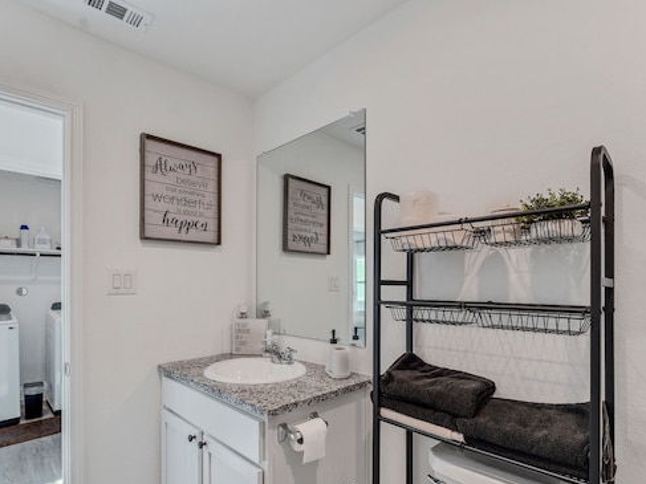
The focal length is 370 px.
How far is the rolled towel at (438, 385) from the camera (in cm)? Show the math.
Edges: (385, 371), (484, 405)
Actual size: about 31.7 cm
Size in the image = sqrt((484 - 385)^2 + (405 - 371)^2) = 105 px
Distance from the camera = focal length * actual size / size in the image = 370 * 31.7 / 105 = 111.7 cm
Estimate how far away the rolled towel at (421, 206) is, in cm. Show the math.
Edges: (400, 208), (439, 208)
Actual size: about 12.6 cm
Size in the image = 439 - 400 = 39 px
Distance from the camera = focal length * actual size / size in the image = 370 * 12.6 / 39 = 119.5 cm
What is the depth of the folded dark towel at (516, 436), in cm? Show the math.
Edges: (457, 426), (590, 435)
Actual size: about 33.3 cm
Size in the image = sqrt((590 - 457)^2 + (435 - 426)^2) = 133 px
Distance from the camera = focal length * actual size / size in the image = 370 * 33.3 / 133 = 92.6 cm
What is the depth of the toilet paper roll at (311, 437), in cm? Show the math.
Edges: (309, 419), (309, 463)
Actual size: about 14.9 cm
Size in the image = 463 - 419 = 44 px
Distance from the camera = focal length * actual size / size in the image = 370 * 14.9 / 44 = 125.3 cm
